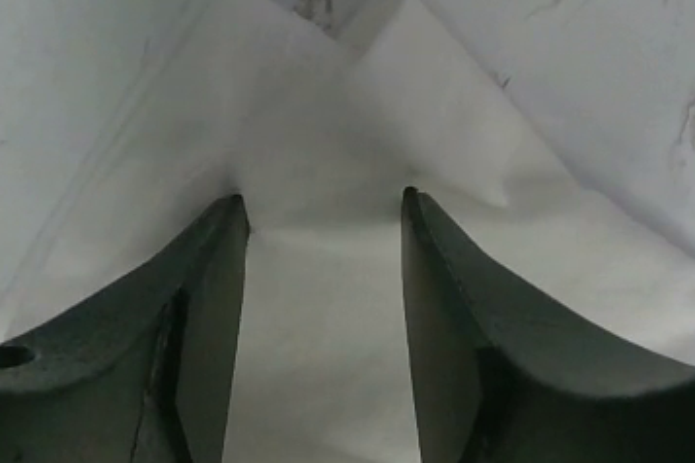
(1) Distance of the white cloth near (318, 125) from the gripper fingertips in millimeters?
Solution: 18mm
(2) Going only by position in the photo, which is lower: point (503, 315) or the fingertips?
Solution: point (503, 315)
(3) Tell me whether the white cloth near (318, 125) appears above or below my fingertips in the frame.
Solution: above
